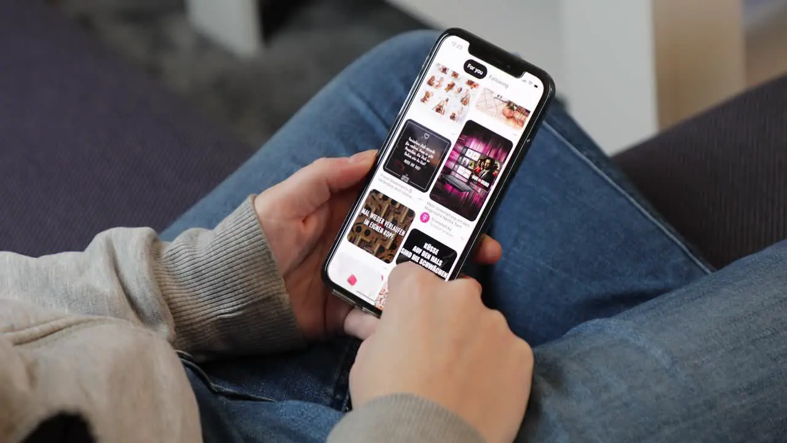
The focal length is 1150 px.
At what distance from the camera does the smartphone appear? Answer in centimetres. 57.0
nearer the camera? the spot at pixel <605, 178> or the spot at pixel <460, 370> spot at pixel <460, 370>
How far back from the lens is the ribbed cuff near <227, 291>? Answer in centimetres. 54.3
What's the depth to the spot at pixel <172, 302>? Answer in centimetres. 54.1
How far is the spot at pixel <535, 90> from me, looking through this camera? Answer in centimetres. 56.1
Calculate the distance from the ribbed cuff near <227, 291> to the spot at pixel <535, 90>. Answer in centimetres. 17.8
